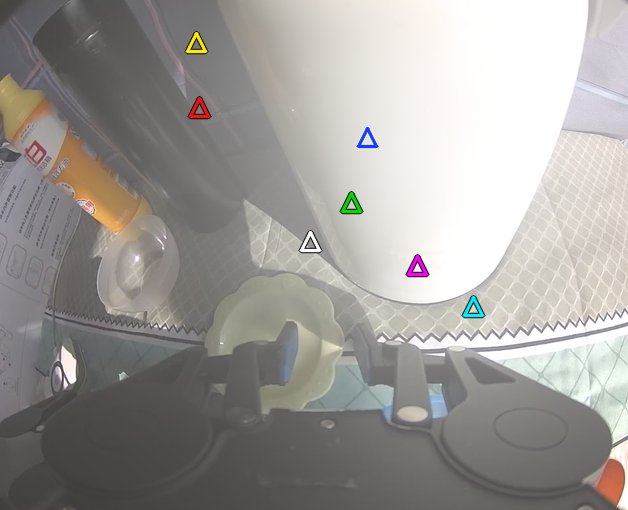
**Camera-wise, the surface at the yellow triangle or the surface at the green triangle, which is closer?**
the surface at the green triangle

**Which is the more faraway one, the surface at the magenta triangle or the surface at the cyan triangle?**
the surface at the cyan triangle

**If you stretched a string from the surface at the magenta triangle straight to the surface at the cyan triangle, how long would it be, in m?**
0.060 m

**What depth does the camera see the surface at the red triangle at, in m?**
0.234 m

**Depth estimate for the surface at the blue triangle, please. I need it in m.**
0.088 m

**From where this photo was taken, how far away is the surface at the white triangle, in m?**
0.220 m

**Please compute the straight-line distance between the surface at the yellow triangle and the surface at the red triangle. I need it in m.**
0.073 m

